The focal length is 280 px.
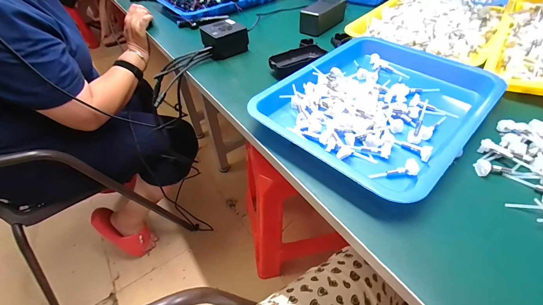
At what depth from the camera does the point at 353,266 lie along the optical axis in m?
0.509

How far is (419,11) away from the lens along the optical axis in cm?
56.7

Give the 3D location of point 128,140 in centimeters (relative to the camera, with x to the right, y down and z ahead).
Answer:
(-41.5, -3.6, 80.2)

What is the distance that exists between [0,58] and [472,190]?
76.8cm

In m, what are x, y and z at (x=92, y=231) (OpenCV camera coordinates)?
(-0.782, 0.346, 1.204)

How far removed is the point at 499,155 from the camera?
0.346 meters

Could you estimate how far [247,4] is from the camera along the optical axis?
0.772m

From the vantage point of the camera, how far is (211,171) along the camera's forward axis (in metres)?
1.363

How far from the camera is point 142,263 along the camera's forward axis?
1.069m

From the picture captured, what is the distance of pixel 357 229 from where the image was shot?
29.4 centimetres

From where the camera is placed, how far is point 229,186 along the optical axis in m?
1.304

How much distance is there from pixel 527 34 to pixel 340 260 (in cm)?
52.4

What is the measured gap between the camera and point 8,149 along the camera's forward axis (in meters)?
0.677

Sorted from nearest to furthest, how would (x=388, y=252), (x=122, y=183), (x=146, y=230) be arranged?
(x=388, y=252), (x=122, y=183), (x=146, y=230)

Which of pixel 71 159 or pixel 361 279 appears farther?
pixel 71 159

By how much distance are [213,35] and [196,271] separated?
839 millimetres

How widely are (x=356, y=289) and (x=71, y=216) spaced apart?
1194 mm

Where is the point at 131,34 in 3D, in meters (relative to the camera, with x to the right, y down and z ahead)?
(-0.369, -0.310, 0.725)

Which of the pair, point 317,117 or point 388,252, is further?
point 317,117

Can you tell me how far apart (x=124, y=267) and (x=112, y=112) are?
0.686 m

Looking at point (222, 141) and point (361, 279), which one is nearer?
point (361, 279)

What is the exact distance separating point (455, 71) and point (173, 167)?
0.775 metres

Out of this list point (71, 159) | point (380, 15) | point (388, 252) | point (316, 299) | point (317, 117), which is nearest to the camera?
point (388, 252)
